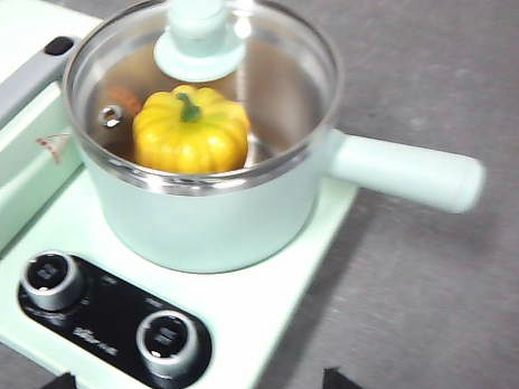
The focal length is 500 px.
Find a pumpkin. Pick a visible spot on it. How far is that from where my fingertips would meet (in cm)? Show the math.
Where the fingertips would meet: pixel (200, 387), depth ~ 12.3 cm
Pumpkin: pixel (191, 127), depth ~ 32.1 cm
Ahead = object depth - fingertip depth = 32.1 - 12.3 = 19.8 cm
Right of the fingertips ~ -0.4 cm
Down from the fingertips ~ -11.8 cm
Distance = sqrt(ahead**2 + right**2 + down**2) = sqrt(19.8**2 + (-0.4)**2 + (-11.8)**2) = 23.1 cm
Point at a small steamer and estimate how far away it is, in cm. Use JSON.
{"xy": [210, 217], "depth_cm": 27.4}
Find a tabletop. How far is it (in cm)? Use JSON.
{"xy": [458, 335], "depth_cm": 35.3}
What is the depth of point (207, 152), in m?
0.317
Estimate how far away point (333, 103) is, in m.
0.272
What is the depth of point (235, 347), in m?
0.297
